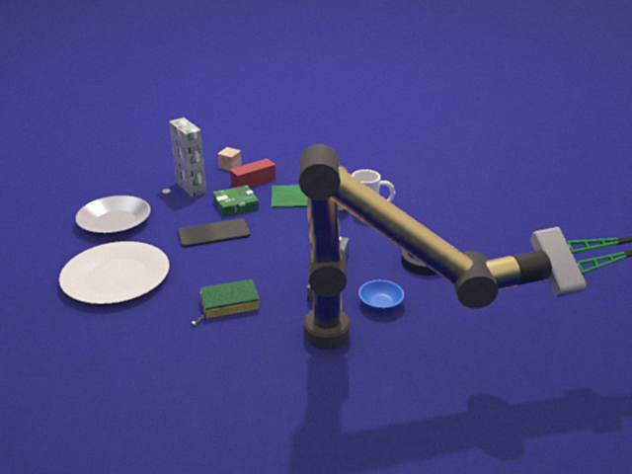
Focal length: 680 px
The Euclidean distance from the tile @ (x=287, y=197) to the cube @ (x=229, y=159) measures 0.2 m.
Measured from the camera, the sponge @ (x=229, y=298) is 1.3 m away.
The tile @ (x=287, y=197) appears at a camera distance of 1.7 m.
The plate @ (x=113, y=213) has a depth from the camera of 1.6 m.
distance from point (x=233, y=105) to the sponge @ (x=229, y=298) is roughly 1.1 m
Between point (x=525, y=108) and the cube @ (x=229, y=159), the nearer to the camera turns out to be the cube @ (x=229, y=159).
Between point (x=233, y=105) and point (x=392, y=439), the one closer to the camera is point (x=392, y=439).
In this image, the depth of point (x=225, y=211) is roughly 1.6 m.
